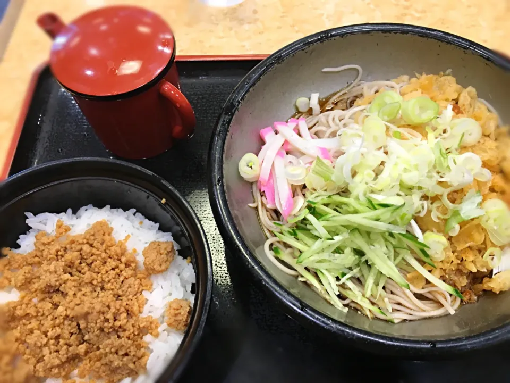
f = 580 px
Checking: how far is the red lacquer teapot from my camera right now?
Answer: 374 millimeters.
Distance, the spot at (397, 194) to the teapot lid seen at (112, 50)?
Answer: 207 millimeters.
Could you estimate how far the teapot lid is from the camera?
Answer: 378 millimeters.
